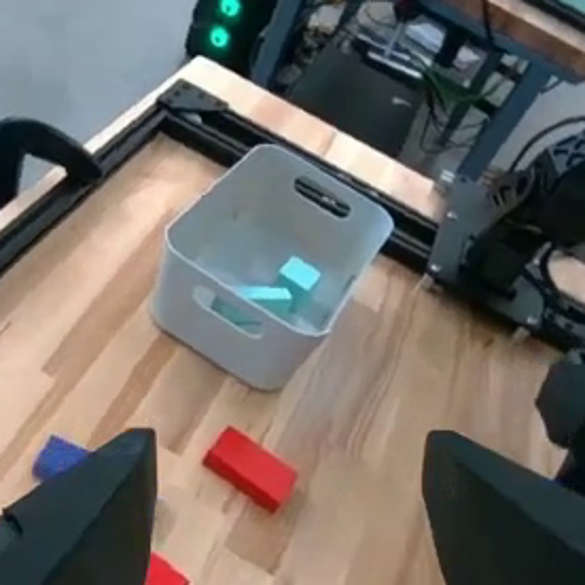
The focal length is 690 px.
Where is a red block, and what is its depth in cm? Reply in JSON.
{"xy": [238, 458], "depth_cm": 46.9}
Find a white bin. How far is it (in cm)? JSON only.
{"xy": [280, 213], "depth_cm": 63.2}
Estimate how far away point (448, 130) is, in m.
2.694
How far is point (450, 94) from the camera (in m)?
2.752
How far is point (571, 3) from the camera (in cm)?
153.8
